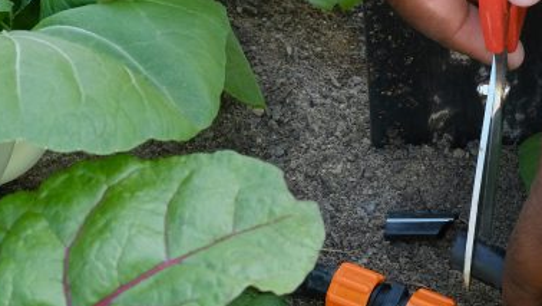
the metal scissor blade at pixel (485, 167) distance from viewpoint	31.6 in
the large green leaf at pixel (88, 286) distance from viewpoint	27.1 in
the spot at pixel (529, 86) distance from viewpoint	34.8 in
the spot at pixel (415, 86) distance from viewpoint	35.3 in
